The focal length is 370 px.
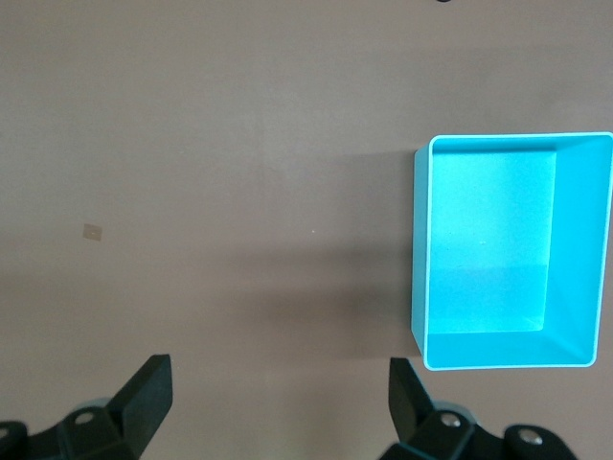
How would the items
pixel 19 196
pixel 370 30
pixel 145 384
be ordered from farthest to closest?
1. pixel 19 196
2. pixel 370 30
3. pixel 145 384

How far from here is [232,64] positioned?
1.827ft

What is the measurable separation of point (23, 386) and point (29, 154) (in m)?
0.39

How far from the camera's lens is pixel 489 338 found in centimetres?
59.2

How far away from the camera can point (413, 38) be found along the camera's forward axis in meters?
0.55

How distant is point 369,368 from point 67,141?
23.88 inches

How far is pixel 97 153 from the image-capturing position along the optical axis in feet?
1.89

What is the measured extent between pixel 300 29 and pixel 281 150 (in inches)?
7.14

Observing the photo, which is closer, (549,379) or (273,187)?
(273,187)

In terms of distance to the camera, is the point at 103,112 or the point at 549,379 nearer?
the point at 103,112

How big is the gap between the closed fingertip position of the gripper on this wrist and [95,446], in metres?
0.08

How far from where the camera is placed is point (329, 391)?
62.6 centimetres

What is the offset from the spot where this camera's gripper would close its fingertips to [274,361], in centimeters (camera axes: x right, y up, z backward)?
(-4.7, -15.8, -45.6)

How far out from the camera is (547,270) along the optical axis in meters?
0.59

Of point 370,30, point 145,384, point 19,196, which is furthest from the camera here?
point 19,196

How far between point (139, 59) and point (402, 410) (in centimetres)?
61.0

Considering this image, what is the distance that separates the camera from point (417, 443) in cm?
9.6

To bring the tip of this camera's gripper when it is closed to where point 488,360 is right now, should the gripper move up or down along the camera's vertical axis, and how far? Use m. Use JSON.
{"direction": "down", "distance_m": 0.128}

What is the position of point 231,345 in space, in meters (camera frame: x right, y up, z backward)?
(-0.129, -0.190, -0.616)

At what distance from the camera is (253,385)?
2.052ft

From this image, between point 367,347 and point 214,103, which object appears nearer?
point 214,103

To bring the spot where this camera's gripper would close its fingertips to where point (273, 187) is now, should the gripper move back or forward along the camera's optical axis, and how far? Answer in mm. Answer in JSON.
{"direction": "forward", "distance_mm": 417}

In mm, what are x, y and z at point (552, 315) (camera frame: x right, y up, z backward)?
(389, -135, -588)

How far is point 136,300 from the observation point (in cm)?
60.7

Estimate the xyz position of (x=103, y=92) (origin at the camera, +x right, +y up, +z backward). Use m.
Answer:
(-0.314, 0.213, -0.563)

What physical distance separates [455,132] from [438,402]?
449mm
